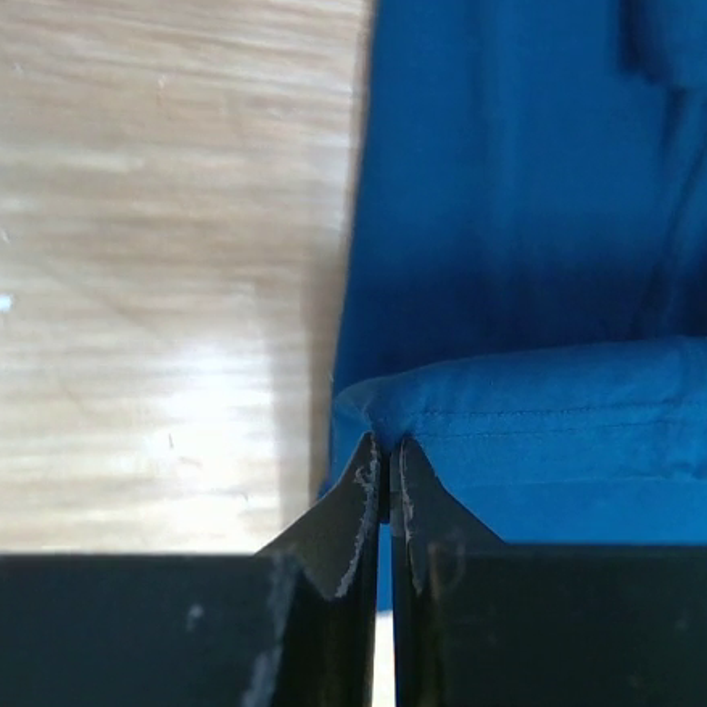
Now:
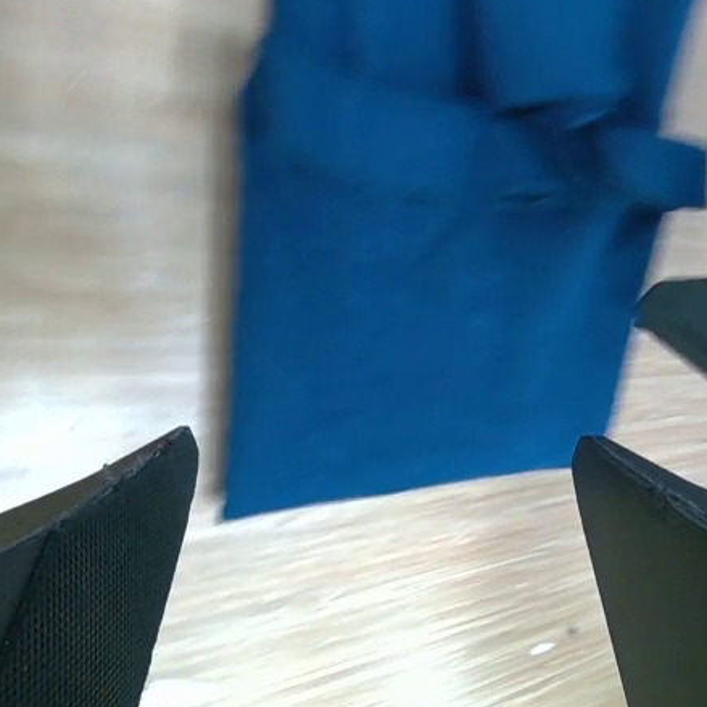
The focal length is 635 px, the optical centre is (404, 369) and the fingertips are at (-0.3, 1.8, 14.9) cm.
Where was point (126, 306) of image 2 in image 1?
[223, 323]
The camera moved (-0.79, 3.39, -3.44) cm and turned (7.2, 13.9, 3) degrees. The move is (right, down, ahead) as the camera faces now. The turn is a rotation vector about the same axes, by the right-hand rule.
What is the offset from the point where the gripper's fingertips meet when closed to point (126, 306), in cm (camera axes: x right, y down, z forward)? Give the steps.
Match in image 1: (223, 323)
Lens distortion: small
Corrected for the turn = (223, 323) rotated by (-7.2, -13.9, -3) degrees = (40, 418)
Parallax in y = 418 - 306 = 112 px
Pixels from centre = 418 - 369 = 49 px
Depth = (focal length * move down - pixels from centre * move ahead) / parallax = (635 * 3.39 - 49 * (-3.44)) / 112 = (2152.65 - (-168.56)) / 112 = 2321.21 / 112 = 20.7 cm
Right of the camera = (x - centre x) * depth / focal length = (126 - 404) * 20.7 / 635 = -9.1 cm
Down from the camera = (y - centre y) * depth / focal length = (306 - 369) * 20.7 / 635 = -2.1 cm
From the fingertips = (right, down, depth) - fingertips = (-9.1, -2.1, 20.7) - (-0.3, 1.8, 14.9) = (-8.8, -3.9, 5.8) cm
Is that point where the fingertips would close? no
